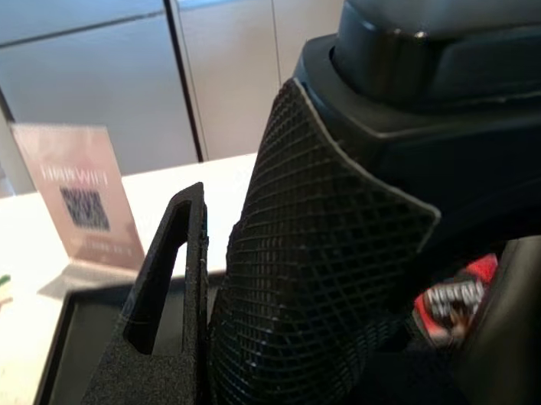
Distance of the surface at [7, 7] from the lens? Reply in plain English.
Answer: The distance from the camera to the surface at [7, 7] is 154.9 cm.
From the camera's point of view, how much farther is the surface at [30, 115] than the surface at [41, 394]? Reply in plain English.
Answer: Depth-wise, the surface at [30, 115] exceeds the surface at [41, 394] by 140.2 cm.
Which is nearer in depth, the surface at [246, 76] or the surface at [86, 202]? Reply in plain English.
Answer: Between the surface at [246, 76] and the surface at [86, 202], the one closer to the camera is the surface at [86, 202].
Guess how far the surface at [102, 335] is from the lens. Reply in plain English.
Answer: The camera sees the surface at [102, 335] at a depth of 40.2 cm.
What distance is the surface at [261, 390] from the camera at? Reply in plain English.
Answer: Measured from the camera, the surface at [261, 390] is 7.2 cm away.
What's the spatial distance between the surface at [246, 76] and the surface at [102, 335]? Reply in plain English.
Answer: The direct distance between the surface at [246, 76] and the surface at [102, 335] works out to 152.1 cm.
